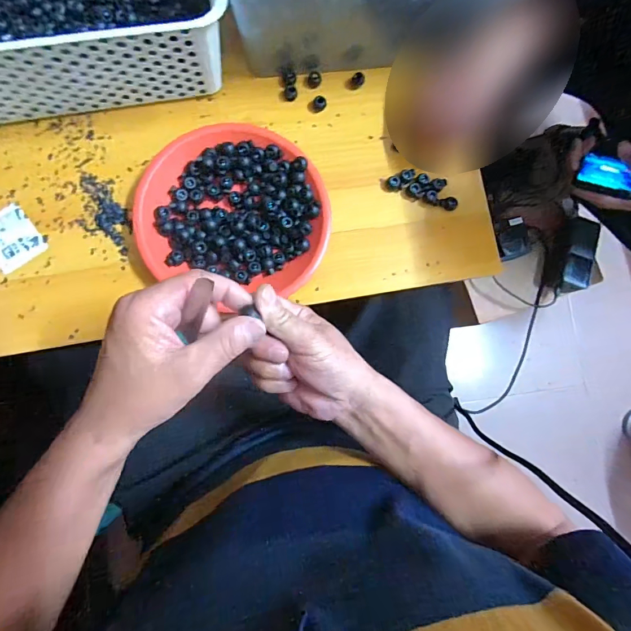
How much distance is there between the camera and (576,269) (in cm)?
70.1

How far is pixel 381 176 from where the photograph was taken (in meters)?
0.447

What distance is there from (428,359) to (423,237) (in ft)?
0.484

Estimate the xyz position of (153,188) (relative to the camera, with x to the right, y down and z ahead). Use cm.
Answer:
(-16.7, -13.0, 40.3)

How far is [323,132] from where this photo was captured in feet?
1.476

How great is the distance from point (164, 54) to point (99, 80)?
73 millimetres

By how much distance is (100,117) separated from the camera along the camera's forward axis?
0.420 m

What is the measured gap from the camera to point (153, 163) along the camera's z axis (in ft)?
1.329

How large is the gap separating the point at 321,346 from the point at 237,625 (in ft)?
0.682

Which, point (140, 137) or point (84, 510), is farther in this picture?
point (140, 137)

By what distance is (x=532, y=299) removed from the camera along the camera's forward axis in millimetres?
743

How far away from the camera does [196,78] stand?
40.2 centimetres

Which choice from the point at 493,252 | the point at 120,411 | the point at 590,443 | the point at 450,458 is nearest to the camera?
the point at 120,411

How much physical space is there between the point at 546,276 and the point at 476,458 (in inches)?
20.90

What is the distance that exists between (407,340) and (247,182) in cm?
25.5

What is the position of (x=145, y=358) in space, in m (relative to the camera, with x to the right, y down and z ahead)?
(-0.104, 0.026, 0.240)

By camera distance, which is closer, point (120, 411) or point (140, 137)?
point (120, 411)

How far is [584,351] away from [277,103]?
1525mm

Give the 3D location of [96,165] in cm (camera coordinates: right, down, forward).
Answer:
(-23.4, -16.1, 42.0)

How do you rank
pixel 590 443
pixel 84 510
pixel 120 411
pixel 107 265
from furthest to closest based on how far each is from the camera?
pixel 590 443 > pixel 107 265 > pixel 84 510 > pixel 120 411

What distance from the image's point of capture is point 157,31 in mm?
335

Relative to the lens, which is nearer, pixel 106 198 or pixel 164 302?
pixel 164 302

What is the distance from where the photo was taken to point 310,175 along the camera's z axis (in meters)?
0.413
